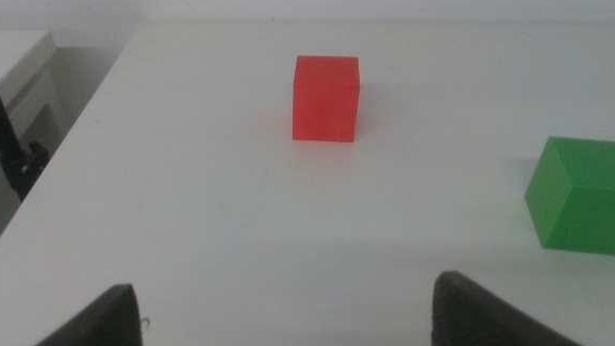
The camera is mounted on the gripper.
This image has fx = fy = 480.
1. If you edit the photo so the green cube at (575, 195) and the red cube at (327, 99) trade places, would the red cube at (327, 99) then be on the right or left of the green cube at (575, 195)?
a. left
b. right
b. right
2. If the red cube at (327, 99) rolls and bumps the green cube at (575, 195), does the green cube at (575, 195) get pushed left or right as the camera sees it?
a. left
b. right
b. right
